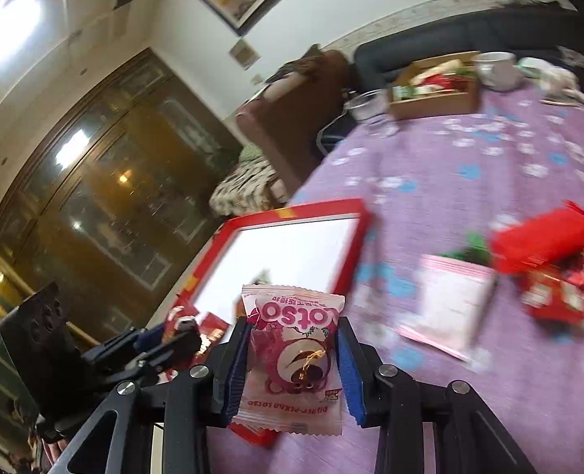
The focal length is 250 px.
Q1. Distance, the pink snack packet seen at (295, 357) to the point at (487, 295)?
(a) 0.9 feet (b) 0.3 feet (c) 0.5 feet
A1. c

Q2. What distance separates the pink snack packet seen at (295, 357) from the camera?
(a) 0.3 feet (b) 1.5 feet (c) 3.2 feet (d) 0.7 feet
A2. a

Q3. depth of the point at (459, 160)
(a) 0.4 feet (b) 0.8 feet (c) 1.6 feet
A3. b

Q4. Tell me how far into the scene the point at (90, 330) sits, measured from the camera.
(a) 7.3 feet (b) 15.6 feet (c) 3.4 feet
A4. a

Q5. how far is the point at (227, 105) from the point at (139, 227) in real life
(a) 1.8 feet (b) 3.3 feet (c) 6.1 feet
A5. c

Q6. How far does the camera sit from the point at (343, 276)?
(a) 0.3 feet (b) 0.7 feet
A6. b

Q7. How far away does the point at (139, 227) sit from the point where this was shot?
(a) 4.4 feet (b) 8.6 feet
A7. b

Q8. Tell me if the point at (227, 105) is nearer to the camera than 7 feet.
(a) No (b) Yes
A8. a

